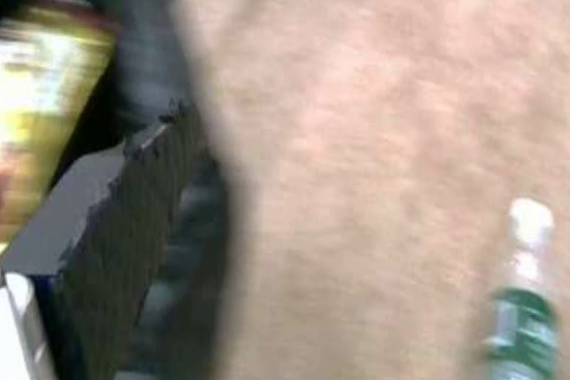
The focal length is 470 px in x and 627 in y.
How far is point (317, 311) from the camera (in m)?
0.482
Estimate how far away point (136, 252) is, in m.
0.092
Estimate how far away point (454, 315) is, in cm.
46.0
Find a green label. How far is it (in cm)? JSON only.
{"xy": [523, 340], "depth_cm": 37.7}
